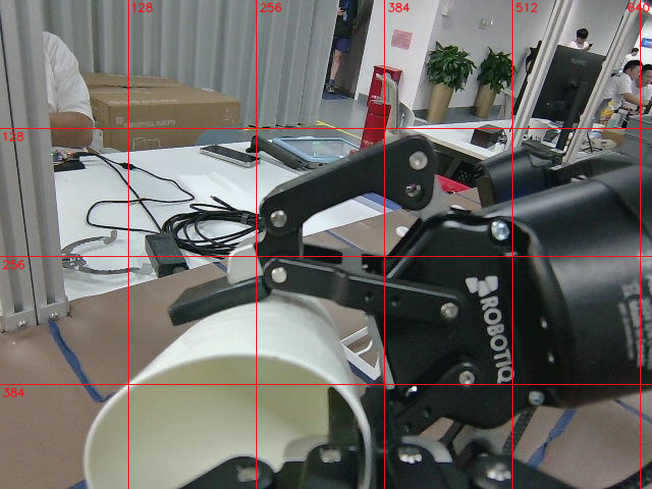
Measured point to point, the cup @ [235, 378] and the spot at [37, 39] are 14.7 inches apart.
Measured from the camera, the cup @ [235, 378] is 7.7 inches away.
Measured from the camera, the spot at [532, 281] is 5.7 inches away.
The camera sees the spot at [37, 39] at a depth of 15.7 inches.
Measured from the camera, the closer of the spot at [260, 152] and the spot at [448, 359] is the spot at [448, 359].
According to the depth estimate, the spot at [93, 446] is 5.6 inches from the camera.
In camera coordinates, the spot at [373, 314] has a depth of 6.3 inches.
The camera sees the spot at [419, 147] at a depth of 5.8 inches.
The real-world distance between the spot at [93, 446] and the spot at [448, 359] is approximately 4.6 inches.
